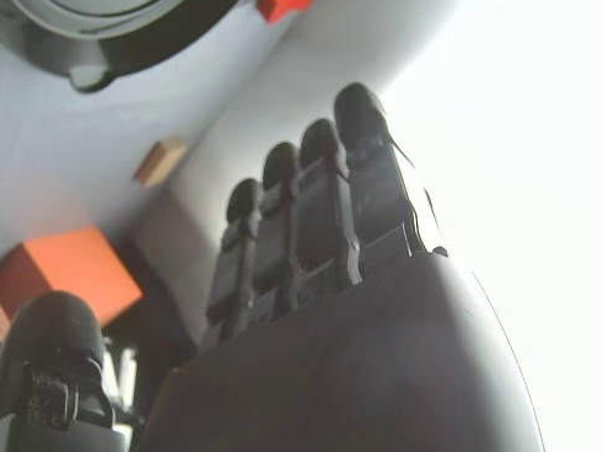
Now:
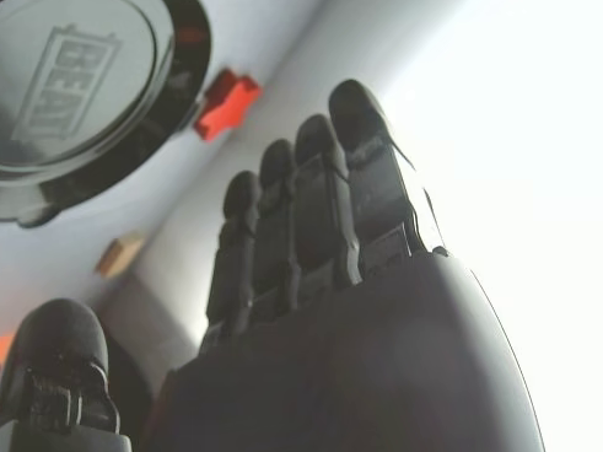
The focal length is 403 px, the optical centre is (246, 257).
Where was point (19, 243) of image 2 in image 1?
[66, 123]
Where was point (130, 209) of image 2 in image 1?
[178, 104]
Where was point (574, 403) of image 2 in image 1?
out of view
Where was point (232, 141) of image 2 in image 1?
[292, 35]
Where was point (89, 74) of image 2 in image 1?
out of view
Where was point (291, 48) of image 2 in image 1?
out of view
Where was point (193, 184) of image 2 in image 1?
[243, 86]
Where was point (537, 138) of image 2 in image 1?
out of view
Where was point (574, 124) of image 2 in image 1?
out of view
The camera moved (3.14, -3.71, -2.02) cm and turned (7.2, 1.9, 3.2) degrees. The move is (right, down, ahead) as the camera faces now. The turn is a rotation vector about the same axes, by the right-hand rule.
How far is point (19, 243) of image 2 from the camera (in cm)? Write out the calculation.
In image 1: (66, 123)
Lens distortion: small
With the camera's turn undone = (66, 123) rotated by (-7.2, -1.9, -3.2) degrees = (50, 186)
Disparity in y = 186 − 243 = -57 px
Pixels from centre = 186 − 257 = -71 px
Depth = (focal length × move down − pixels from centre × move ahead) ÷ disparity = (403 × (-3.71) − (-71) × (-2.02)) ÷ (-57) = (-1495.13 − 143.42) ÷ (-57) = -1638.55 ÷ (-57) = 28.7 cm
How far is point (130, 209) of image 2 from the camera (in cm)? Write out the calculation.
In image 1: (178, 104)
Lens distortion: small
With the camera's turn undone = (178, 104) rotated by (-7.2, -1.9, -3.2) degrees = (160, 163)
Disparity in y = 163 − 209 = -46 px
Pixels from centre = 163 − 257 = -94 px
Depth = (focal length × move down − pixels from centre × move ahead) ÷ disparity = (403 × (-3.71) − (-94) × (-2.02)) ÷ (-46) = (-1495.13 − 189.88) ÷ (-46) = -1685.01 ÷ (-46) = 36.6 cm
